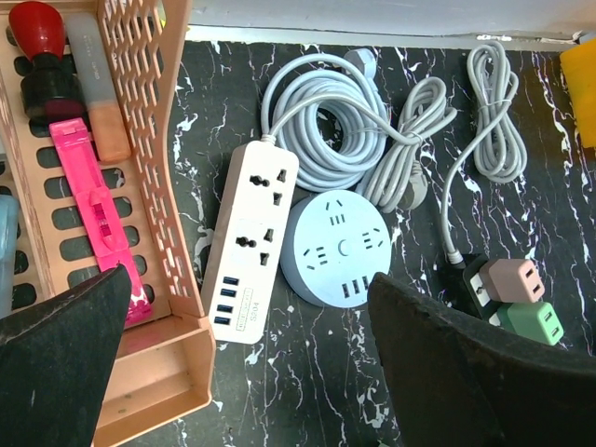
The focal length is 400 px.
If a grasp were aimed at the exact centre of this view, on which side of the green plug would the gripper close, right or left?
left
Which side of the green plug, right or left from the camera's view, can a gripper come in from sideways with no risk of bumping the white power strip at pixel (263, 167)?
right
If this photo were flipped upside down, would the green plug appear below the white power strip?
no
